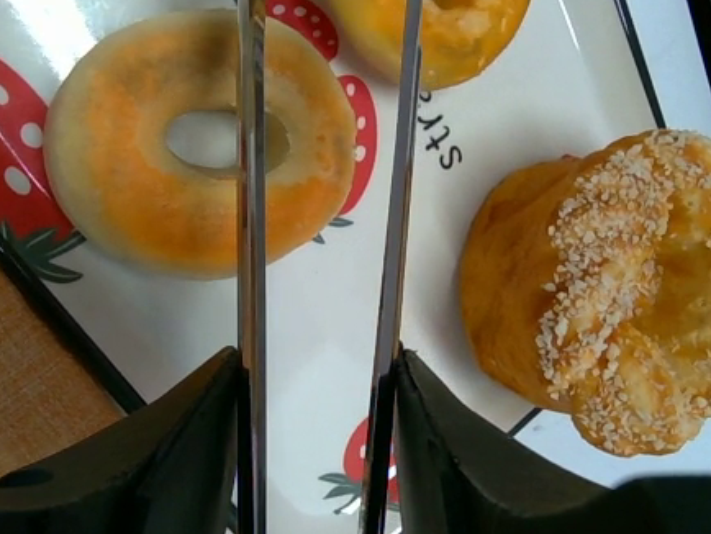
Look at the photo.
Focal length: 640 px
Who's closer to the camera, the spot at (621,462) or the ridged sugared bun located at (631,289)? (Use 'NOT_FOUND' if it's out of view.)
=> The ridged sugared bun located at (631,289)
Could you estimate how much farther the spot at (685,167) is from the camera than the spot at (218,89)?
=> 1.3 inches
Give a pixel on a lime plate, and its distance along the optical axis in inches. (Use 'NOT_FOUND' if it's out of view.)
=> NOT_FOUND
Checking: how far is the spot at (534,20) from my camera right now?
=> 11.1 inches
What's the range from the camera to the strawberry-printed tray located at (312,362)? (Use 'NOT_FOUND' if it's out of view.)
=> 10.4 inches
